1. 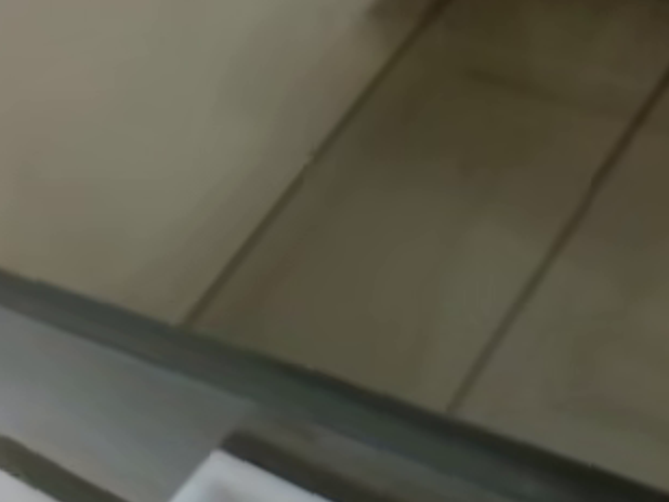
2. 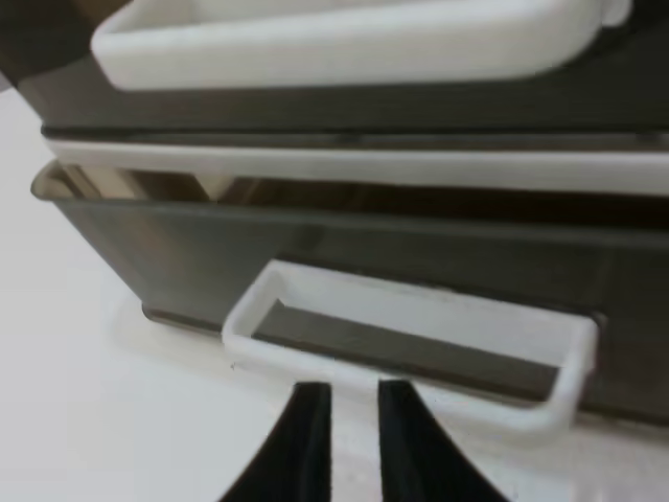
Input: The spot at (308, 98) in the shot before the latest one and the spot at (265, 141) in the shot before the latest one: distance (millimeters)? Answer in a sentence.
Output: I get 15 mm.
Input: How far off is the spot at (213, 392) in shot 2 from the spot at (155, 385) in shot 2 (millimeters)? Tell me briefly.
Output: About 30 mm, straight-line.
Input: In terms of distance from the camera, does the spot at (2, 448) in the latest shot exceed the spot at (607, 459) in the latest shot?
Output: yes
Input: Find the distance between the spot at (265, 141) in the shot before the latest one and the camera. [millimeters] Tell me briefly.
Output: Roughly 299 mm.
